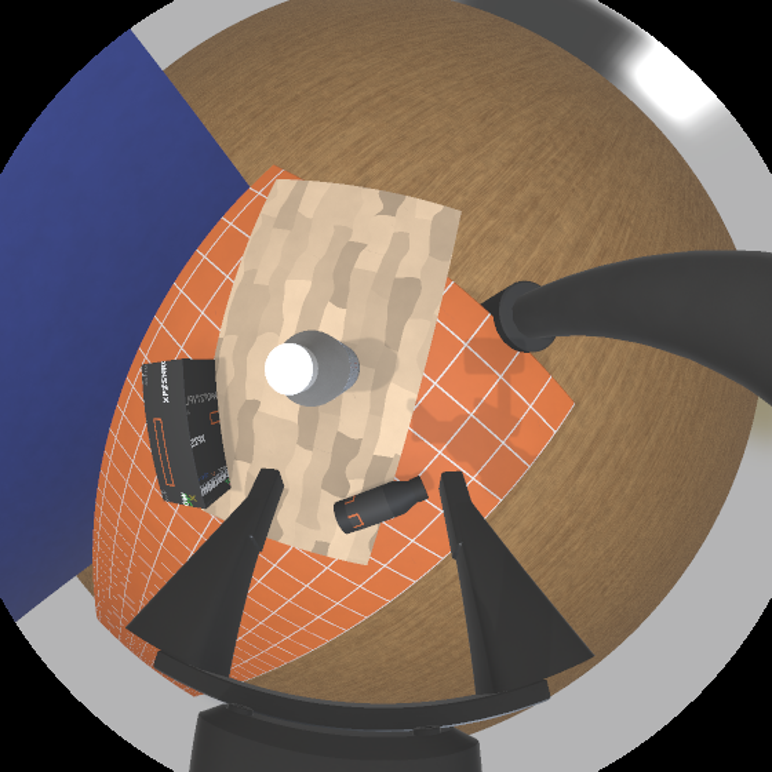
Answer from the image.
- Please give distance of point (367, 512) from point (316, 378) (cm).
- 18.6cm
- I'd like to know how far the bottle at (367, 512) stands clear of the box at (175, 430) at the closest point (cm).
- 15.2cm
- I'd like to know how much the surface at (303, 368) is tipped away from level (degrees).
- 1°
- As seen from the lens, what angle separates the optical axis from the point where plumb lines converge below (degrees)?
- 4°
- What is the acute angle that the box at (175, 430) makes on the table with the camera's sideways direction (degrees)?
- 87°
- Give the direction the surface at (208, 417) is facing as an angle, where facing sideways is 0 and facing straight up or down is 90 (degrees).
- 0°
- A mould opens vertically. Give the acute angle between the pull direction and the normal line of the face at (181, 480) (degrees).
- 0°
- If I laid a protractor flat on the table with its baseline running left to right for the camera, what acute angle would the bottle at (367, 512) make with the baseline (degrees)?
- 24°
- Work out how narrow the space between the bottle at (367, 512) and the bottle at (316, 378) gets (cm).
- 11.7cm
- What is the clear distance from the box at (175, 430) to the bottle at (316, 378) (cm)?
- 13.5cm
